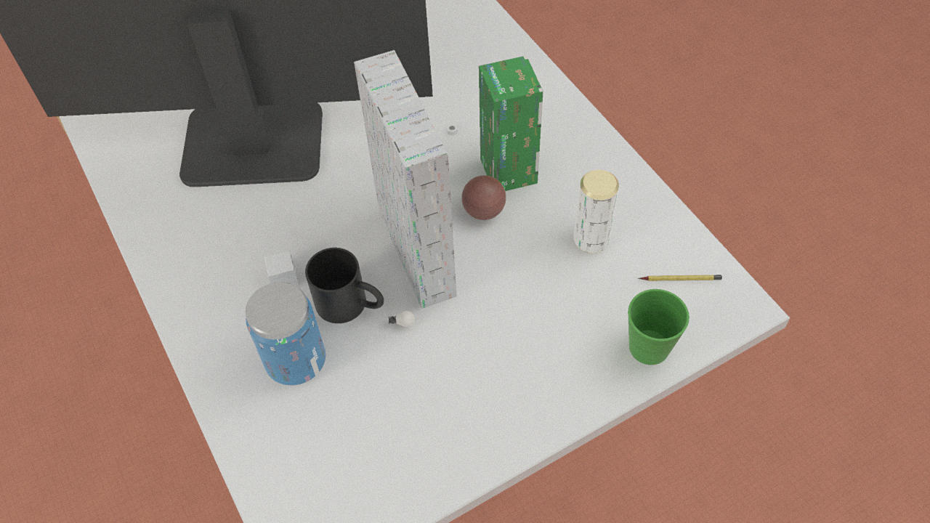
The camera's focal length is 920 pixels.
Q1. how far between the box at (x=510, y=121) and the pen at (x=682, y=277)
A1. 0.33 m

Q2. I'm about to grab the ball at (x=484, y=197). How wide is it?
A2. 0.06 m

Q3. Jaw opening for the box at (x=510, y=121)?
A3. 0.09 m

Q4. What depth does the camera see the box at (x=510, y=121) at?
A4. 1.30 m

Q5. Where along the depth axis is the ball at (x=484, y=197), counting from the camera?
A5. 1.35 m

